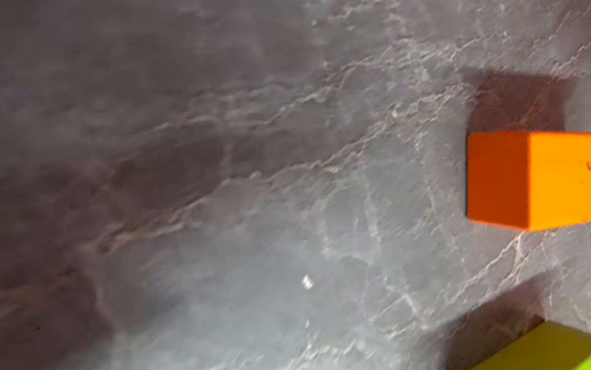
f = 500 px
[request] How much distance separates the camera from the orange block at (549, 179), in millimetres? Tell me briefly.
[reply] About 144 mm from the camera.
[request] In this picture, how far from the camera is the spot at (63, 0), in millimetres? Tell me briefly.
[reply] Maybe 120 mm.
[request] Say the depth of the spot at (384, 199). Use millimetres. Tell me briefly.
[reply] Estimated at 154 mm.
